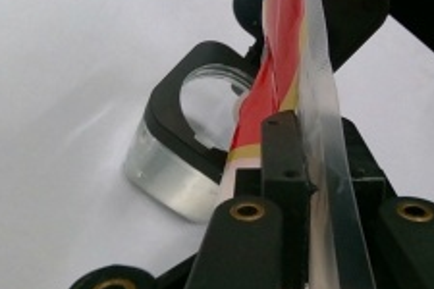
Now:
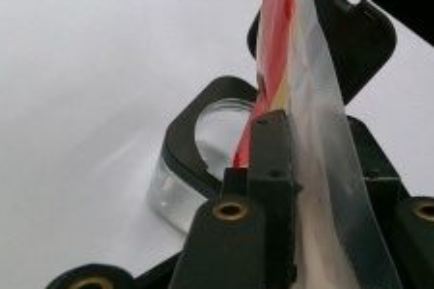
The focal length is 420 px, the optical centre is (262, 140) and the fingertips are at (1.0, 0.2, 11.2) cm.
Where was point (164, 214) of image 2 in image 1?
[141, 185]
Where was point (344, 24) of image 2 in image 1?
out of view
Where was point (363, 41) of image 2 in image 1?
[354, 8]
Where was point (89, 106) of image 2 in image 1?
[57, 71]
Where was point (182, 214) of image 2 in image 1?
[161, 186]
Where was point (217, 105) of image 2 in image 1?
[201, 70]
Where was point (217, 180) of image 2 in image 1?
[204, 147]
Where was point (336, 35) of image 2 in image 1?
[329, 0]
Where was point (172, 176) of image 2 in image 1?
[154, 143]
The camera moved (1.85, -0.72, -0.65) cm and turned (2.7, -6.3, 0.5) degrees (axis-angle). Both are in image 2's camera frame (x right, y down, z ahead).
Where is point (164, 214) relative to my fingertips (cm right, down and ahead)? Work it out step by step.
Same point in image 1: (141, 185)
Lens distortion: small
With the camera's turn undone = (141, 185) rotated by (-2.7, 6.3, -0.5) degrees = (190, 205)
Parallax in x = 190 - 164 = 26 px
Pixels from centre = 190 - 262 = -72 px
Depth = (focal length * move right - pixels from centre * move ahead) / parallax = (420 * 1.85 - (-72) * (-0.65)) / 26 = (777 - 46.8) / 26 = 730.2 / 26 = 28.1 cm
Right of the camera = (x - centre x) * depth / focal length = (164 - 262) * 28.1 / 420 = -6.6 cm
Down from the camera = (y - centre y) * depth / focal length = (214 - 140) * 28.1 / 420 = 5.0 cm
From the fingertips = (right, down, depth) - fingertips = (-6.6, 5.0, 28.1) - (1.0, 0.2, 11.2) = (-7.6, 4.8, 16.9) cm
Between the fingers? no
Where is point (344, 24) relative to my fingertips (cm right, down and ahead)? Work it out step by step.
Same point in image 1: out of view, so can't triangulate
Estimated depth ~ 21.4 cm
Right of the camera = (x - centre x) * depth / focal length = (344 - 262) * 21.4 / 420 = 4.2 cm
Down from the camera = (y - centre y) * depth / focal length = (24 - 140) * 21.4 / 420 = -5.9 cm
From the fingertips = (right, down, depth) - fingertips = (4.2, -5.9, 21.4) - (1.0, 0.2, 11.2) = (3.2, -6.1, 10.2) cm
Between the fingers? no
